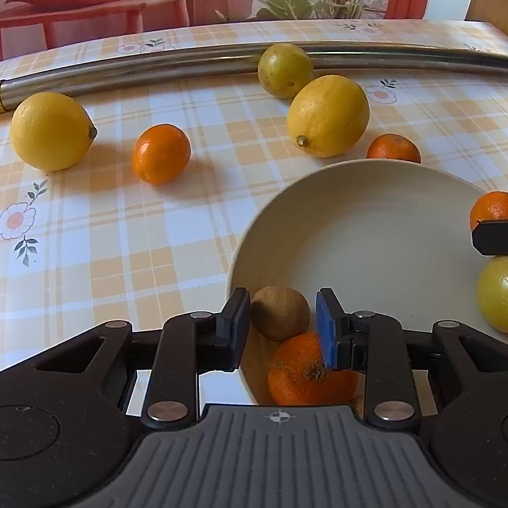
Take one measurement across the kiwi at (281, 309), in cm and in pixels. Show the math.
Actual size ≈ 2.3 cm
Edge pixels: (281, 286), (281, 342)
Apparent size = 342 - 286 = 56 px
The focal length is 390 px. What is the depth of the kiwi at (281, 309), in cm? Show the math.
Distance from the camera = focal length * actual size / apparent size = 390 * 2.3 / 56 = 16.0 cm
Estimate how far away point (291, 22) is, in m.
0.455
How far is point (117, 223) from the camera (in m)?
0.224
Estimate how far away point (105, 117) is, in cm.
29.0
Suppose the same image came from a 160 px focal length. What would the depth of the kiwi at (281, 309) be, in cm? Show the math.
Distance from the camera = focal length * actual size / apparent size = 160 * 2.3 / 56 = 6.6 cm
